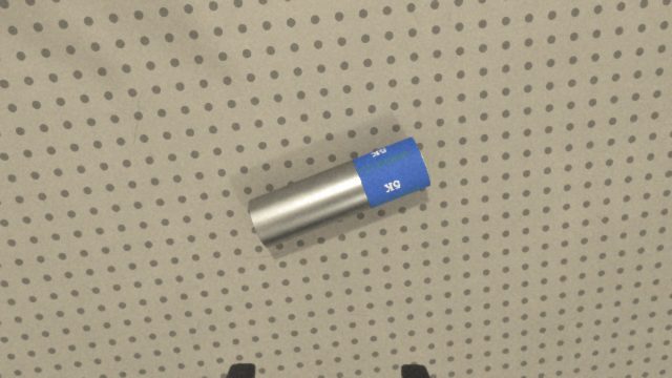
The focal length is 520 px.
* **the battery near (339, 192) depth estimate (centimetres):** 19.8
* **distance between the point at (63, 206) and the battery near (339, 192) (centimetres):** 11.4
* **the point at (63, 206) distance from viewpoint (centimetres):** 21.2
* **nearest to cam (the point at (138, 37)|the point at (432, 327)):** point at (138, 37)
* **depth at the point at (441, 373) (centimetres):** 25.6
* **lens-to-point at (351, 145) distance (centimetres):** 21.3
* **the point at (441, 373) / the point at (138, 37) distance (centimetres):** 20.4
